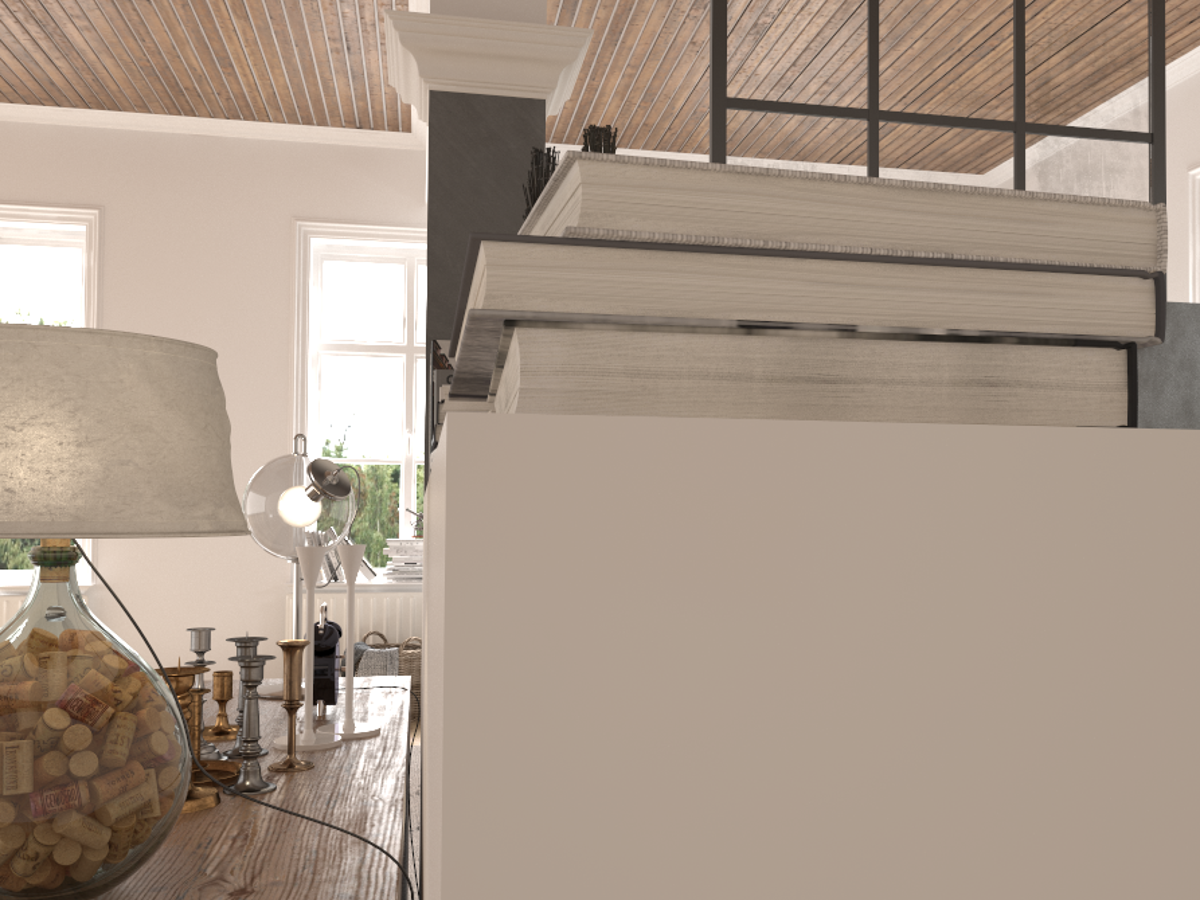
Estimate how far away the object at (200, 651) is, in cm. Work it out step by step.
Edge pixels: (212, 627), (200, 746)
Real span ≈ 14.5 cm
Span in pixels = sqrt((212 - 200)^2 + (746 - 627)^2) = 120 px
Focal length ≈ 1190 px
Depth = focal length * real span / span in pixels = 1190 * 14.5 / 120 = 143.8 cm
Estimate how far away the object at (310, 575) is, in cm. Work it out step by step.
Edge pixels: (325, 546), (299, 771)
Real span ≈ 29.4 cm
Span in pixels = sqrt((325 - 299)^2 + (771 - 546)^2) = 226 px
Depth = focal length * real span / span in pixels = 1190 * 29.4 / 226 = 154.8 cm
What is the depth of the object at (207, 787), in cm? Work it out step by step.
Edge pixels: (179, 664), (203, 809)
Real span ≈ 15.2 cm
Span in pixels = sqrt((203 - 179)^2 + (809 - 664)^2) = 147 px
Depth = focal length * real span / span in pixels = 1190 * 15.2 / 147 = 123.0 cm
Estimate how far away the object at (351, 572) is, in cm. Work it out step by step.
Edge pixels: (357, 543), (357, 739)
Real span ≈ 26.8 cm
Span in pixels = 739 - 543 = 196 px
Depth = focal length * real span / span in pixels = 1190 * 26.8 / 196 = 162.7 cm
